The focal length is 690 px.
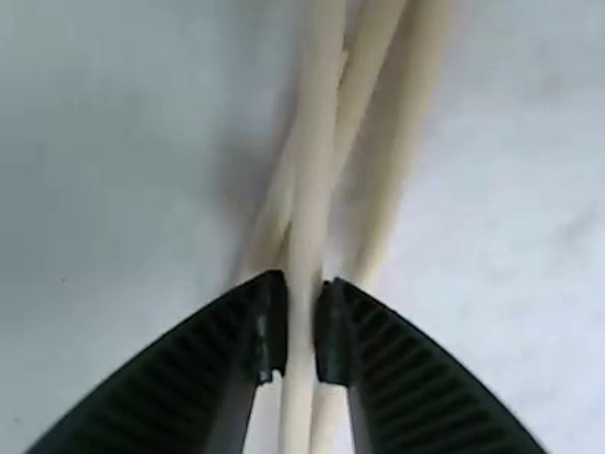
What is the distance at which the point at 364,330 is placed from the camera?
0.386 feet

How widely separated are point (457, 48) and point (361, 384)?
57 millimetres

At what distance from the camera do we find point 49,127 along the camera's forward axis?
123mm

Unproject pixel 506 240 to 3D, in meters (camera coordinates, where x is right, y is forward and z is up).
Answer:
(0.038, 0.128, -0.003)

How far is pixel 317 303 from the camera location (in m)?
0.14

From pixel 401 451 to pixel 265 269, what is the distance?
0.05 meters

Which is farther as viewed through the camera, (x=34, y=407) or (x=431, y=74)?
(x=34, y=407)

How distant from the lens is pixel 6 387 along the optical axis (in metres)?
0.15

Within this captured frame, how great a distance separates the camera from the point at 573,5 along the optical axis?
0.355ft

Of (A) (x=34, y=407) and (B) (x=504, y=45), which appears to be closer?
(B) (x=504, y=45)

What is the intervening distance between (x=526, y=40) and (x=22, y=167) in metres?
0.09

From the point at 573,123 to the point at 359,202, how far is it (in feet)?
0.13

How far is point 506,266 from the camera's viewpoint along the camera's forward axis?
13.1 centimetres

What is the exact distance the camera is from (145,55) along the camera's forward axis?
4.57 inches

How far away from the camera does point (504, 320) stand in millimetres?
136

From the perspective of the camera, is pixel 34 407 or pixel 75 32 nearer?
pixel 75 32

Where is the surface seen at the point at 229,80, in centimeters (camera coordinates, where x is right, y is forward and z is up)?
(-1.2, 11.7, 2.5)

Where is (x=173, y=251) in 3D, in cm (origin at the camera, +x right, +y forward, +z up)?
(-2.5, 13.3, -0.5)

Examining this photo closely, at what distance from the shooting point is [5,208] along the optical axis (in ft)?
0.43

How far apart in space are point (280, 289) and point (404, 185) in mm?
31

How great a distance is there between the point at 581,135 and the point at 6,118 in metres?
0.10
